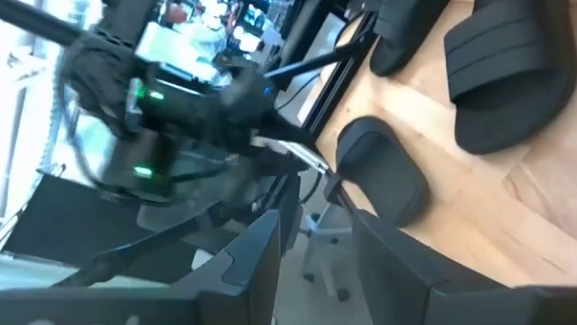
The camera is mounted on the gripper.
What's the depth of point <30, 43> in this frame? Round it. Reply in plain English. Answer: I'd estimate 361cm.
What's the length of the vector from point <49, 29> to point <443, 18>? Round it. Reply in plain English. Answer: I'd say 63cm.
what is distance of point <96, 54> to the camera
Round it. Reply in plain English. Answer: Depth: 30cm.
